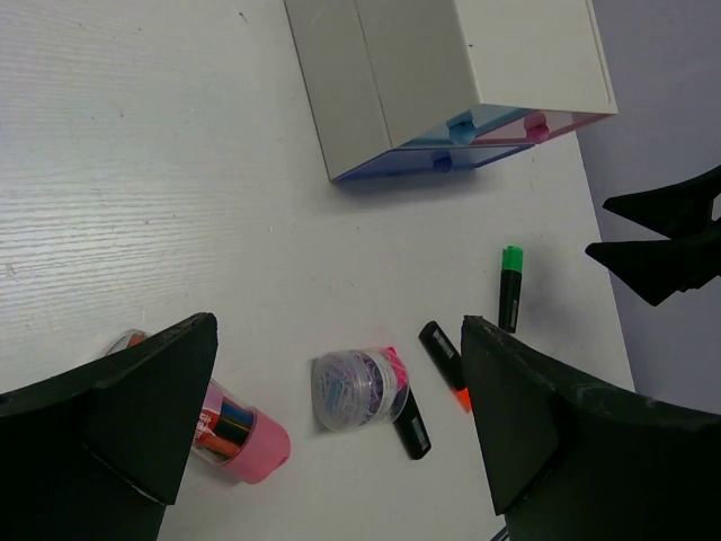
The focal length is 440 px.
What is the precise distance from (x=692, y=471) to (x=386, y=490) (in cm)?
37.3

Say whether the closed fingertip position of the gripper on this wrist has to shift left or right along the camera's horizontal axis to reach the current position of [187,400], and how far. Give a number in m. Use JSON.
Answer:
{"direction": "left", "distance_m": 0.042}

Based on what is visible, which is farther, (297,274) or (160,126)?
(297,274)

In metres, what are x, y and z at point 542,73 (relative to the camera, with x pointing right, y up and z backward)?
(0.142, 0.150, -0.327)

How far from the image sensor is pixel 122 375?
0.300 ft

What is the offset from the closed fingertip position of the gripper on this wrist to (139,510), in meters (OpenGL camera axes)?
(-0.043, -0.036, 0.051)

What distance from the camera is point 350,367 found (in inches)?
12.60

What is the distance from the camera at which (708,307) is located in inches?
26.59

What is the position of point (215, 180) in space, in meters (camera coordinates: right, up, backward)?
(-0.101, 0.070, -0.327)

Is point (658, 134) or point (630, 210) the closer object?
point (630, 210)

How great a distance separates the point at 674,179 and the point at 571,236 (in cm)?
19.2

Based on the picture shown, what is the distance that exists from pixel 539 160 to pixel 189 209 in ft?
1.694

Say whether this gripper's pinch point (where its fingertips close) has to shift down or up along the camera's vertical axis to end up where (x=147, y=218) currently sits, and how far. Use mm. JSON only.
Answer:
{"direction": "up", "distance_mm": 55}

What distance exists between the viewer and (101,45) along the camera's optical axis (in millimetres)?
290

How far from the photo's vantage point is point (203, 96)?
330 mm

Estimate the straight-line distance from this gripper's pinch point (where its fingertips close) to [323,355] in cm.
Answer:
19.9

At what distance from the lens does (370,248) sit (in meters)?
0.411

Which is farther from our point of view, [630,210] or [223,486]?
[630,210]

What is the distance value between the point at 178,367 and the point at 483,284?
43.8 centimetres

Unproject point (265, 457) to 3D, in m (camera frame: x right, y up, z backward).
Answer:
(-0.055, -0.116, -0.281)

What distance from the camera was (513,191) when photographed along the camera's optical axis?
0.579 meters

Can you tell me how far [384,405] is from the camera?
12.98 inches

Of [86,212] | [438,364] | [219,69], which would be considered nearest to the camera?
[86,212]

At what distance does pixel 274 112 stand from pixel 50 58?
0.510 feet

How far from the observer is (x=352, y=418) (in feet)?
1.044

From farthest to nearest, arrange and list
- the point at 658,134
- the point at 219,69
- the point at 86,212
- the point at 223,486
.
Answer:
the point at 658,134 → the point at 219,69 → the point at 223,486 → the point at 86,212

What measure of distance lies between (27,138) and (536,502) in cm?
31.2
